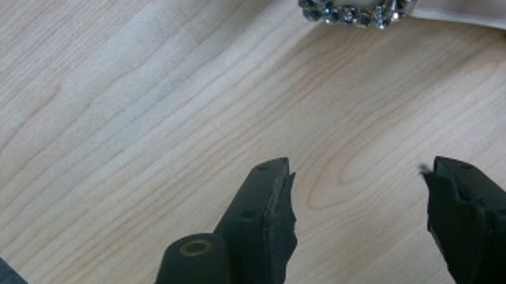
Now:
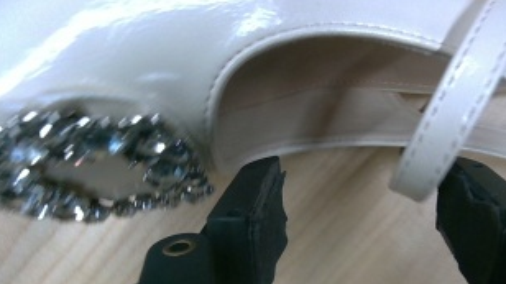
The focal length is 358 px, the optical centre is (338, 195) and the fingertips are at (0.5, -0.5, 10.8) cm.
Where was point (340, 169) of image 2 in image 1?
[457, 53]
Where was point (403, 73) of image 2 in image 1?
out of view
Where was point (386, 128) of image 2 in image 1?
out of view
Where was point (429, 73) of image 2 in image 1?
out of view
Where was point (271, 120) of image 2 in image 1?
out of view
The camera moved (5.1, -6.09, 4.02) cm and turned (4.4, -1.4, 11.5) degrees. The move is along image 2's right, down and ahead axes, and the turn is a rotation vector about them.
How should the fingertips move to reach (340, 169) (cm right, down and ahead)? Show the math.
In image 1: (457, 53)
Lens distortion: small
Without the rotation = (457, 53) rotated by (-4.4, 1.4, -11.5) degrees = (436, 62)
Parallax in y = 62 - 169 = -107 px
Pixels from centre = 62 - 195 = -133 px
Depth = (focal length * move down - pixels from centre * move ahead) / parallax = (358 * (-6.09) - (-133) * 4.02) / (-107) = (-2180.22 - (-534.66)) / (-107) = -1645.56 / (-107) = 15.4 cm
Right of the camera = (x - centre x) * depth / focal length = (340 - 338) * 15.4 / 358 = 0.1 cm
Down from the camera = (y - centre y) * depth / focal length = (169 - 195) * 15.4 / 358 = -1.1 cm
From the fingertips = (right, down, depth) - fingertips = (0.1, -1.1, 15.4) - (0.5, -0.5, 10.8) = (-0.4, -0.6, 4.6) cm
Would closing now pinch that exact spot? no
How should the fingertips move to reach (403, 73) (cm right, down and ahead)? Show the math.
In image 1: out of view, so can't triangulate
Depth: about 13.0 cm
Right of the camera = (x - centre x) * depth / focal length = (403 - 338) * 13.0 / 358 = 2.4 cm
Down from the camera = (y - centre y) * depth / focal length = (73 - 195) * 13.0 / 358 = -4.4 cm
From the fingertips = (right, down, depth) - fingertips = (2.4, -4.4, 13.0) - (0.5, -0.5, 10.8) = (1.9, -3.9, 2.2) cm
Would closing now pinch that exact spot? no
